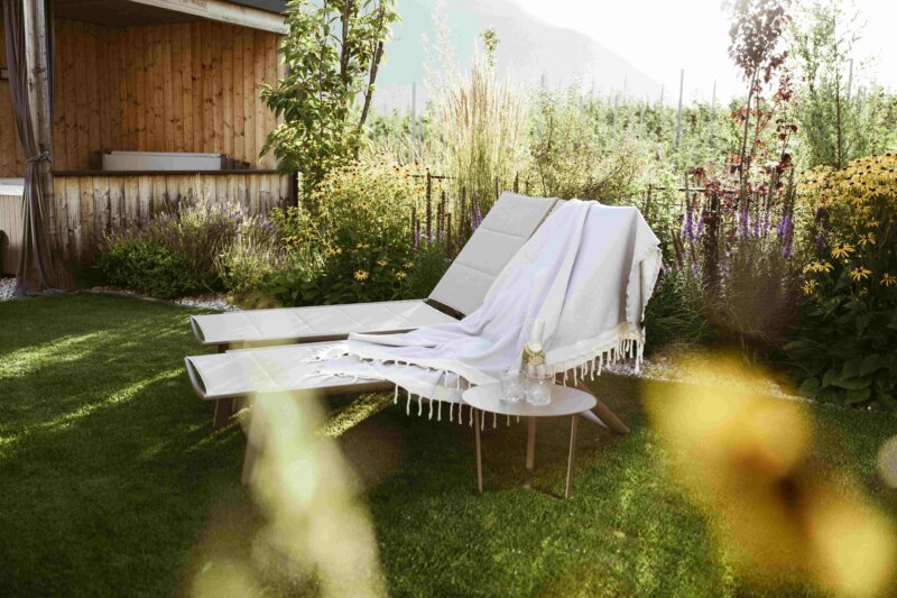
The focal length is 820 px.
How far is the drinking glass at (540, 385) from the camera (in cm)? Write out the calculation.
Edges: (541, 364), (537, 406)
Physical size ≈ 14.2 cm
Apparent size = √((541 − 537)² + (406 − 364)²) = 42 px
Depth = focal length × physical size ÷ apparent size = 820 × 14.2 ÷ 42 = 277.2 cm
